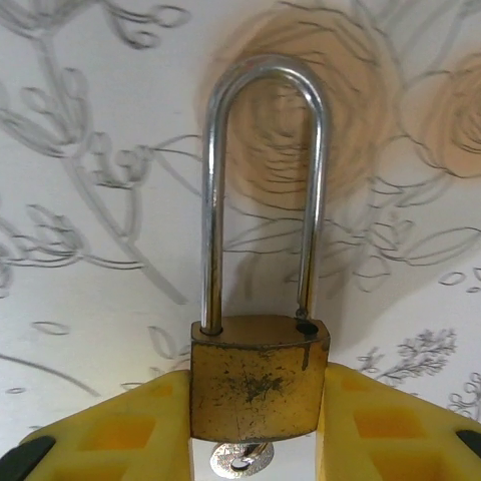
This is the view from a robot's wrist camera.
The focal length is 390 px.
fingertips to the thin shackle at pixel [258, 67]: Right: 0.1 cm, up: 7.0 cm and forward: 0.6 cm
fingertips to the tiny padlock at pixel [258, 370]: Right: 0.1 cm, up: 1.4 cm and back: 0.8 cm
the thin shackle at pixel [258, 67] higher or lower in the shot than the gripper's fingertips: Higher
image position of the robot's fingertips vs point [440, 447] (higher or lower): Higher
